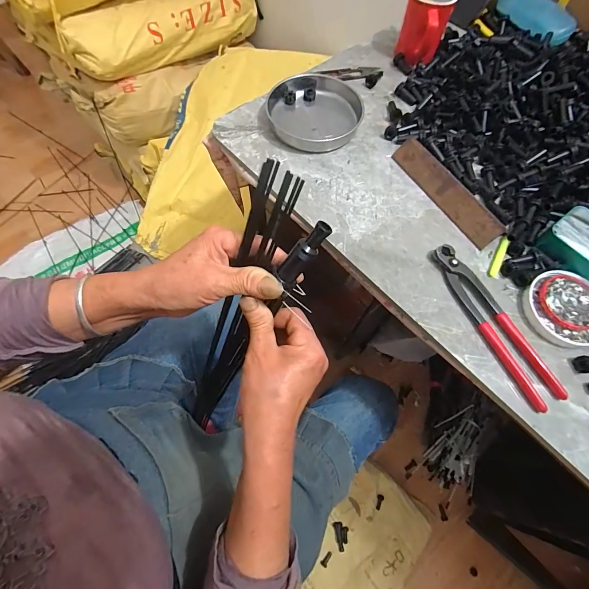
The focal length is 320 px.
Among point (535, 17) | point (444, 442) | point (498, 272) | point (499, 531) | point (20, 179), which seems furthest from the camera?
point (20, 179)

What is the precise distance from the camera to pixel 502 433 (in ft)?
3.568

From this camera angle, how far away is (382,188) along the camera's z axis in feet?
1.468

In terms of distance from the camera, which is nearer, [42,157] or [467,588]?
[467,588]

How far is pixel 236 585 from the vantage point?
231 millimetres

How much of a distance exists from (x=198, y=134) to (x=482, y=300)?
0.967 m

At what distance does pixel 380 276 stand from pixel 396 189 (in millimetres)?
144

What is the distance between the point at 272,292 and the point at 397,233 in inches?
9.07

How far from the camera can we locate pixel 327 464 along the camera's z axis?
47.1cm

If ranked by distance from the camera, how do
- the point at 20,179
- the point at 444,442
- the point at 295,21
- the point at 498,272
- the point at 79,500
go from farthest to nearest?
the point at 20,179 → the point at 295,21 → the point at 444,442 → the point at 498,272 → the point at 79,500

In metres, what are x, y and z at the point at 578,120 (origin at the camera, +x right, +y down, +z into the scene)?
(0.418, -0.256, 0.473)

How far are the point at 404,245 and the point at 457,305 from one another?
0.096m

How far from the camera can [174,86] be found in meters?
1.007

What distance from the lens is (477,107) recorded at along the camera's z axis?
48.0cm

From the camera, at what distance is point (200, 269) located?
0.260 m

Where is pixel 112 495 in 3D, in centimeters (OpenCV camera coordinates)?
(-13.9, 15.4, 24.6)

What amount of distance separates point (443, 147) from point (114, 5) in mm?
994

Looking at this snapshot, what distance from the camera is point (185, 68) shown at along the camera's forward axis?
1057 millimetres

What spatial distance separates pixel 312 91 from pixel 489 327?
0.437 metres

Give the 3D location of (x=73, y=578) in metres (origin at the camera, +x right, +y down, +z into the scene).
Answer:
(-0.129, 0.166, 0.188)

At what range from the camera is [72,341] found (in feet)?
0.970

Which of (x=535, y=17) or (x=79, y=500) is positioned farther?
(x=535, y=17)

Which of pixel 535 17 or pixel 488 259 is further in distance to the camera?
pixel 535 17
